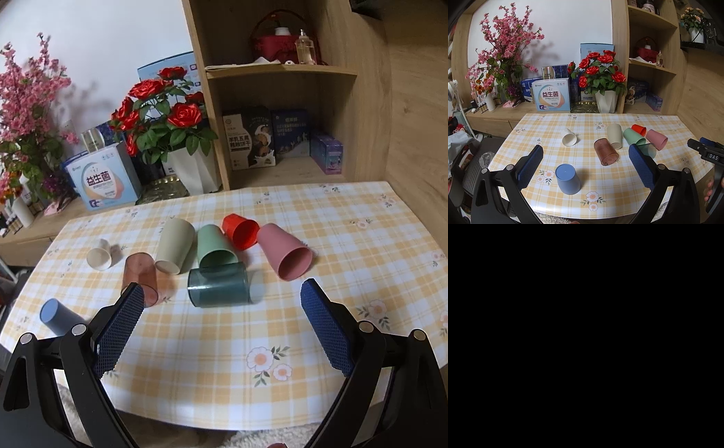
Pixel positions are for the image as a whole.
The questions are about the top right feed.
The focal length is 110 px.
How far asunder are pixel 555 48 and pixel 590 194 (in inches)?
41.28

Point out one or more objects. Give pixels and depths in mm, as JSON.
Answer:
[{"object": "checked table", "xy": [568, 198], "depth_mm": 252}, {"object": "blue cup", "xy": [567, 179], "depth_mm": 222}, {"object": "probiotic box", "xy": [552, 95], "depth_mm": 727}]

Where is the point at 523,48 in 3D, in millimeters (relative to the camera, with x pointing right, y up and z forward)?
(-618, 664, 785)

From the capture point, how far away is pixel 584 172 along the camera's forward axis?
34.0 cm

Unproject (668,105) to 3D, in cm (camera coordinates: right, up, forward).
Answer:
(65.8, 7.0, 64.9)

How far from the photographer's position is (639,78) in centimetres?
87.7

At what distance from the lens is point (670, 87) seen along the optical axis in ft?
1.99

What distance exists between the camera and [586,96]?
920mm

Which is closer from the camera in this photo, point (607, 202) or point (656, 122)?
point (607, 202)

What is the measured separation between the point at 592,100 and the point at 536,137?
59.0 cm

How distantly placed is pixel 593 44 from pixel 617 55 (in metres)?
0.22

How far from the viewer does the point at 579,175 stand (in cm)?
32.8

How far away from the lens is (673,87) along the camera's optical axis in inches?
22.48

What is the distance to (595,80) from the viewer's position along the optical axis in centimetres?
53.1

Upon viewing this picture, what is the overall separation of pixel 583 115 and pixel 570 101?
0.621 ft

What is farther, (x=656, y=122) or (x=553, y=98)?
(x=553, y=98)

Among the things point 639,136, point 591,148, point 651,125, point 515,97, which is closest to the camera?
point 639,136

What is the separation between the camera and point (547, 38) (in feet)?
2.45
